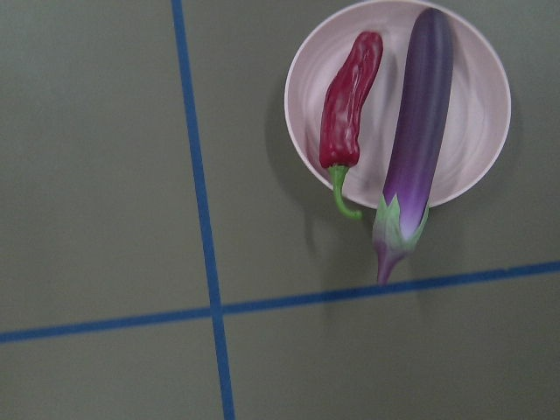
The 3D distance between the spot at pixel column 428, row 332 and the spot at pixel column 221, row 88 comes to 30.0 centimeters.
The spot at pixel column 395, row 344 and the spot at pixel column 188, row 178 sit about 24.6 centimeters from each other.
Looking through the camera, the spot at pixel column 253, row 346 is about 37.4 centimeters away.
In the real scene, the spot at pixel column 253, row 346 and the spot at pixel column 85, row 322 are separated by 15.9 centimeters, point to point.
The estimated depth of the spot at pixel column 188, row 178 from the camera is 38.6 centimeters.
The depth at the spot at pixel column 336, row 367 is 37.1 centimeters.
